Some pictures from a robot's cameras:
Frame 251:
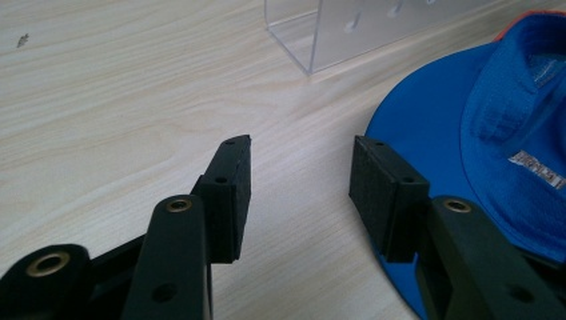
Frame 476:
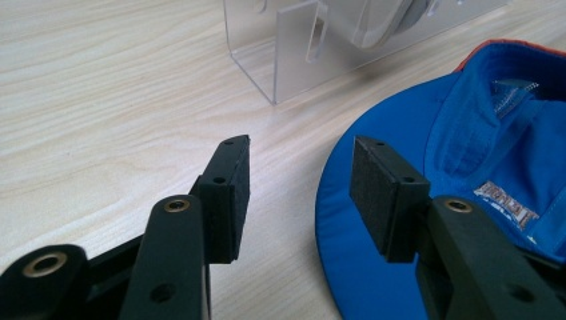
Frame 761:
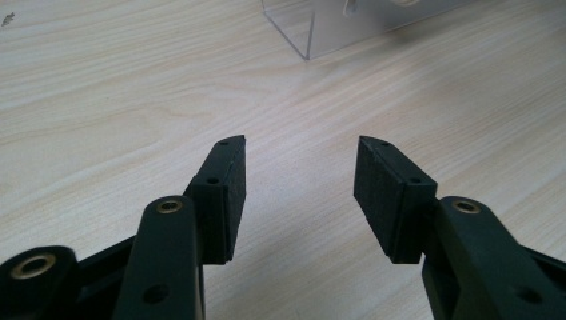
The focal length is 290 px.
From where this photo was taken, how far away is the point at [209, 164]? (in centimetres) 8.7
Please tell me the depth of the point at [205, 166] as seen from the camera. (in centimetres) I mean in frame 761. 8.7
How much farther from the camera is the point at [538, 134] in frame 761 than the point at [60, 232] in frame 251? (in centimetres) 3.6
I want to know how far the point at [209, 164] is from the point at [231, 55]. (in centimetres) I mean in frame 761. 13.4
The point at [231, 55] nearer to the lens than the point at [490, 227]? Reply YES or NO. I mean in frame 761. NO
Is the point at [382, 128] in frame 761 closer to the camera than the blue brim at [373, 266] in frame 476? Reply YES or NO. NO
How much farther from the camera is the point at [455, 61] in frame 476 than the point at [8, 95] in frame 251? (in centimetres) 5.5
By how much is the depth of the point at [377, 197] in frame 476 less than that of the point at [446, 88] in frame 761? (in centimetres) 10.7
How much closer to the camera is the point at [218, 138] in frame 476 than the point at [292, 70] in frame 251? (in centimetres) 2.9
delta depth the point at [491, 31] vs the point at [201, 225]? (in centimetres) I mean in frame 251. 18.0
